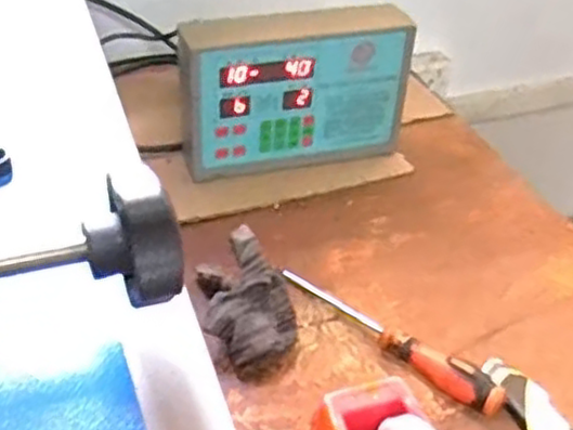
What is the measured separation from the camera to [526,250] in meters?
0.732

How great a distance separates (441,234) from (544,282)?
0.104 meters

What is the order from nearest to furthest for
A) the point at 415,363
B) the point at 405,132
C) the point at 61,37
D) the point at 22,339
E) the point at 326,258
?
1. the point at 22,339
2. the point at 61,37
3. the point at 415,363
4. the point at 326,258
5. the point at 405,132

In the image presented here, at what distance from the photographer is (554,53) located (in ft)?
4.058

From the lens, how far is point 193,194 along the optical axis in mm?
749

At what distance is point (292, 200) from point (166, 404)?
437mm

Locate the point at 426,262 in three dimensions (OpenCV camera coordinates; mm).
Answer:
(129, 44, 713)

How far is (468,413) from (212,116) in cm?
35.3

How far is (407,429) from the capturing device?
449 mm

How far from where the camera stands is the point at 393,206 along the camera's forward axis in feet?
2.537

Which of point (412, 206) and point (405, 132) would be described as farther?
point (405, 132)

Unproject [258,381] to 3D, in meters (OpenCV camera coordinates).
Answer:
(-0.022, 0.130, 0.596)

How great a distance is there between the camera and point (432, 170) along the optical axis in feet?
2.693

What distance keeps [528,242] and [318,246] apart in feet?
0.668

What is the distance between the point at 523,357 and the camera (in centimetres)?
63.3

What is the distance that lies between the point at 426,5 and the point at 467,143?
0.995ft

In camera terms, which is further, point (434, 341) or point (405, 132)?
point (405, 132)

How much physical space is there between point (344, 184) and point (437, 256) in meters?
0.129

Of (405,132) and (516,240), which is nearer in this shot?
(516,240)

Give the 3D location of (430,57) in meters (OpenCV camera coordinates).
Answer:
(0.209, -0.228, 1.118)

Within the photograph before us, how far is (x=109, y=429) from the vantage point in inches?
13.04

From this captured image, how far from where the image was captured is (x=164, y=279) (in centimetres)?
32.2

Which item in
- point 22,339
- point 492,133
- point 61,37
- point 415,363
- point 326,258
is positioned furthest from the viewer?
point 492,133
